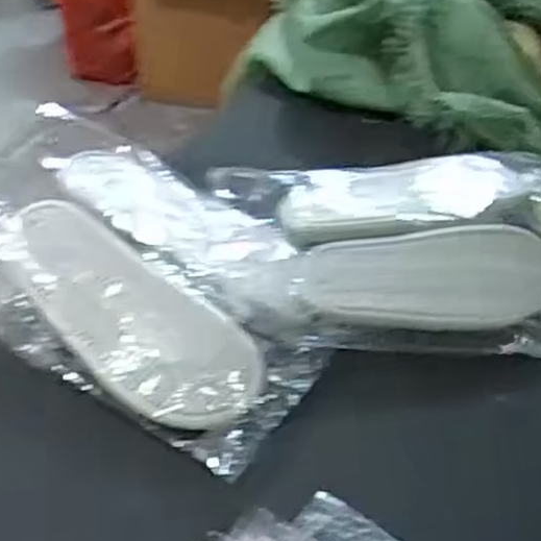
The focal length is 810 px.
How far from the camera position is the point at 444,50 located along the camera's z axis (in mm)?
1149

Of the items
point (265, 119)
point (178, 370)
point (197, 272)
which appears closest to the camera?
point (178, 370)

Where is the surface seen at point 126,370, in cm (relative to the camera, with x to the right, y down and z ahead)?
(-12.6, 8.9, 72.5)

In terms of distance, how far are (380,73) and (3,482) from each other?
701 mm

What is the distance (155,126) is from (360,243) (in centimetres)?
158.0

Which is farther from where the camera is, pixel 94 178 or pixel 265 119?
pixel 265 119

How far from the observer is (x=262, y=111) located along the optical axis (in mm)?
1195

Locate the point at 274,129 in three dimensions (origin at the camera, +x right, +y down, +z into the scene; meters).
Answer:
(0.008, -0.201, 1.187)

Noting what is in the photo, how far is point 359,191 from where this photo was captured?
0.861m

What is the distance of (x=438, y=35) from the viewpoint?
3.729ft

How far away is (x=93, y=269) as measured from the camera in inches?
29.52

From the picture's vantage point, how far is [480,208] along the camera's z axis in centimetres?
85.3

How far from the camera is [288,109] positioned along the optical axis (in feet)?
3.862

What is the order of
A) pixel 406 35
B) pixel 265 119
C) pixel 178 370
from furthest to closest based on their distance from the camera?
1. pixel 265 119
2. pixel 406 35
3. pixel 178 370

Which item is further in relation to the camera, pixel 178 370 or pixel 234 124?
pixel 234 124

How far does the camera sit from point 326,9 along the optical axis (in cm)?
114.6

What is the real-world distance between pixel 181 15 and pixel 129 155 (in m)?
1.752

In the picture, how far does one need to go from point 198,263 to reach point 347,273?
14.8 centimetres

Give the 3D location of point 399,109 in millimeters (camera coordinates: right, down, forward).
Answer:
(176, -216, 1097)

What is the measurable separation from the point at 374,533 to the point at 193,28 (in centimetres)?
215.0

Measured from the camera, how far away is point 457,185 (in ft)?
2.904

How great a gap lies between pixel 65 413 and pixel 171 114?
1.641 m
